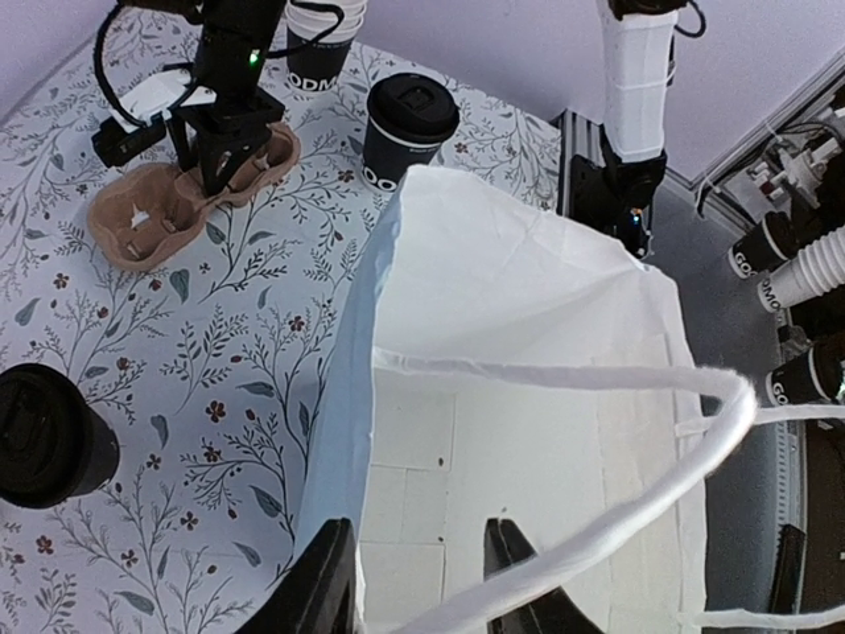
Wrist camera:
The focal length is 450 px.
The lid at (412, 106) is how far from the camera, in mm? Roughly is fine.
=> About 376 mm.
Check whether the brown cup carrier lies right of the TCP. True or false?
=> False.
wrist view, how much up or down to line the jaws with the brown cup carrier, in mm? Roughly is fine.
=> Up by 11 mm.
